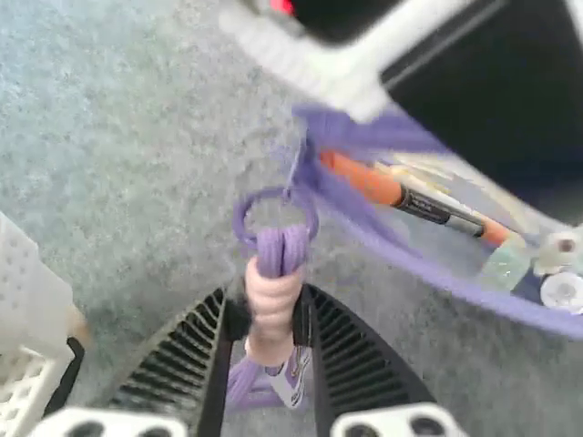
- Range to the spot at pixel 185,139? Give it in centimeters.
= 33.1
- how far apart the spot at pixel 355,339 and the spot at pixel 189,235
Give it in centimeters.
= 20.5
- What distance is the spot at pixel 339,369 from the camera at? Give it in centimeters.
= 9.0
